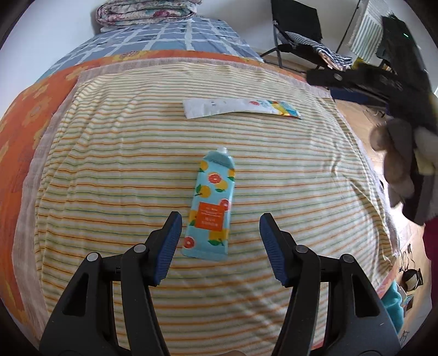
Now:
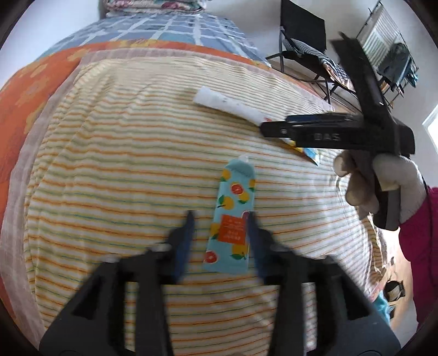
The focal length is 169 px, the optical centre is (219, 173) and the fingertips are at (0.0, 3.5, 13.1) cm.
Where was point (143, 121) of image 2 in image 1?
[132, 127]
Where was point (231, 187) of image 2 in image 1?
[208, 177]
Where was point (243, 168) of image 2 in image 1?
[221, 159]
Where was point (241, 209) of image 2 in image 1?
[219, 196]
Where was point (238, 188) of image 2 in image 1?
[215, 177]
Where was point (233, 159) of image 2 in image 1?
[210, 151]
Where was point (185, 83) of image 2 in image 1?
[171, 88]
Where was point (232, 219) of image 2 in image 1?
[209, 207]
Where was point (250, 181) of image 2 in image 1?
[229, 170]
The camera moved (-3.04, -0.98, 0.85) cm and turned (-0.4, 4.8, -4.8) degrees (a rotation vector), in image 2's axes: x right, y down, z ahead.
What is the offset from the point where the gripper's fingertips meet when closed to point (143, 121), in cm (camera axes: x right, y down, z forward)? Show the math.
Same point in image 1: (132, 127)
Lens distortion: too large to triangulate
Depth by eye ≈ 14.6 cm
Right of the camera ≈ -7.3 cm
Down from the camera ≈ -4.9 cm
Offset = (right, down, depth) - fingertips = (-7.3, -4.9, 14.6) - (0.0, 3.5, 13.1) = (-7.3, -8.4, 1.5) cm
Would the fingertips close on that exact spot? no
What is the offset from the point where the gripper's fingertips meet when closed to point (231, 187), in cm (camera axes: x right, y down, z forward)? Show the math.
Same point in image 1: (208, 177)
Lens distortion: small
Without the rotation = (208, 177) rotated by (0.4, -4.8, 4.8) degrees = (193, 174)
Parallax in x = 193 - 231 = -38 px
Pixels from centre = 193 - 219 = -26 px
Depth = (focal length * move right - pixels from centre * move ahead) / parallax = (169 * (-3.04) - (-26) * 0.85) / (-38) = (-513.76 - (-22.1)) / (-38) = -491.66 / (-38) = 12.9 cm
Right of the camera = (x - centre x) * depth / focal length = (231 - 219) * 12.9 / 169 = 0.9 cm
Down from the camera = (y - centre y) * depth / focal length = (187 - 173) * 12.9 / 169 = 1.1 cm
Offset = (right, down, depth) - fingertips = (0.9, 1.1, 12.9) - (0.0, 3.5, 13.1) = (0.9, -2.4, -0.2) cm
Would the fingertips close on that exact spot? no
